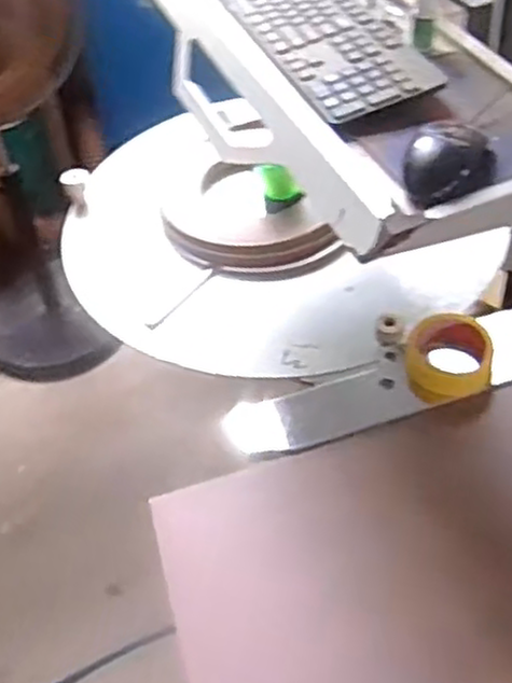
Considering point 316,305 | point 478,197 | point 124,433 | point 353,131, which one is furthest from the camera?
point 124,433

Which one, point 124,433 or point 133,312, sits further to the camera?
point 124,433

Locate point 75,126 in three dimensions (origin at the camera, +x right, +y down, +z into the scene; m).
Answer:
(-0.563, -0.677, 2.452)

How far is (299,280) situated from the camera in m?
1.10

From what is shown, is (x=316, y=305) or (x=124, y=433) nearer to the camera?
(x=316, y=305)

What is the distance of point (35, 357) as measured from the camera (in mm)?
2302

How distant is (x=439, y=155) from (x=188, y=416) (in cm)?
133.6

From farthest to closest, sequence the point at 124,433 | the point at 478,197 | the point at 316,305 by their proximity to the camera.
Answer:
the point at 124,433 → the point at 316,305 → the point at 478,197

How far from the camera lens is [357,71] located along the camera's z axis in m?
0.76

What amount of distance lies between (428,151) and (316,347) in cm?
40.5

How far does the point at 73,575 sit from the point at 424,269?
110.6 cm

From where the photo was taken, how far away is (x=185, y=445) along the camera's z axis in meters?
1.86

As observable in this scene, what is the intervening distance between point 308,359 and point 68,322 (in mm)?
1463

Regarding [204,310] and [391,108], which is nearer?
[391,108]

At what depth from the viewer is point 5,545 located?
178.9cm

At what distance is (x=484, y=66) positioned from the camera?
2.570 feet

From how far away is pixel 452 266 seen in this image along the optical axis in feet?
3.50

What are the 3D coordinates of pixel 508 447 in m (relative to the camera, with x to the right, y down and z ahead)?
(0.262, 0.107, 0.837)

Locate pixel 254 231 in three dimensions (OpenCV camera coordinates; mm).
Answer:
(-1, -165, 1161)

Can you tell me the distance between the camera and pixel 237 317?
42.16 inches

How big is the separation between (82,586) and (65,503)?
0.18 metres

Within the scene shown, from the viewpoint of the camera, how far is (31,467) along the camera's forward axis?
1977mm

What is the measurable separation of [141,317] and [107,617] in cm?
91.7
